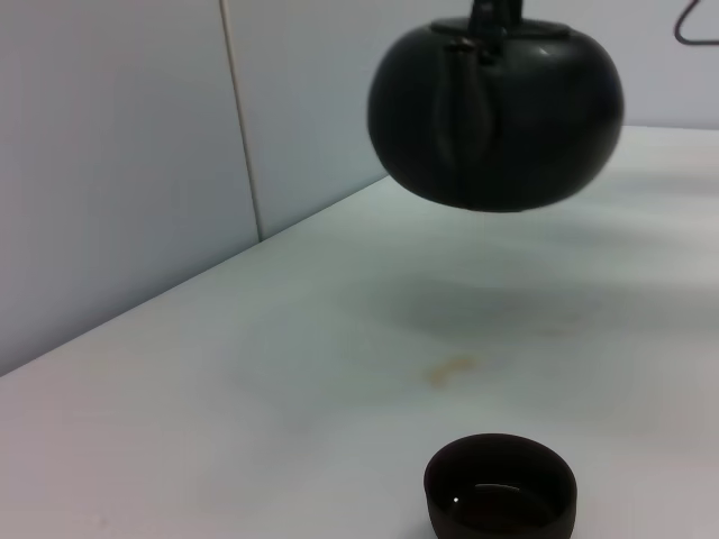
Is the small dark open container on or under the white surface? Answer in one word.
On

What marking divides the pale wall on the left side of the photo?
A thin, nearly vertical line or seam runs down the wall.

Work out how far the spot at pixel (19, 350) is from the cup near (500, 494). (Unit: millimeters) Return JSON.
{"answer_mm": 300}

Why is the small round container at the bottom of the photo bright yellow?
It isn't yellow; it's very dark, nearly black.

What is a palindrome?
A palindrome is a word or phrase that reads the same forwards and backwards, such as "level".

